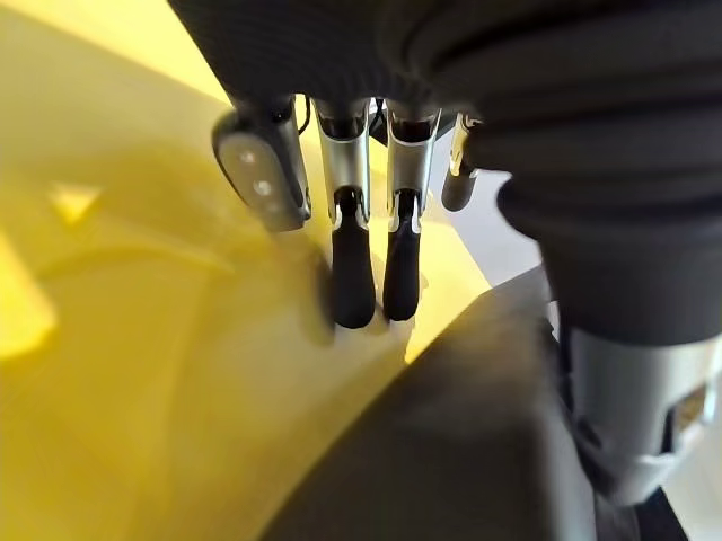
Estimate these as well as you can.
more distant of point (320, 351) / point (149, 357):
point (320, 351)
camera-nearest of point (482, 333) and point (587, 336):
point (587, 336)
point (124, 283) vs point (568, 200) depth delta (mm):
33
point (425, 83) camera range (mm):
61
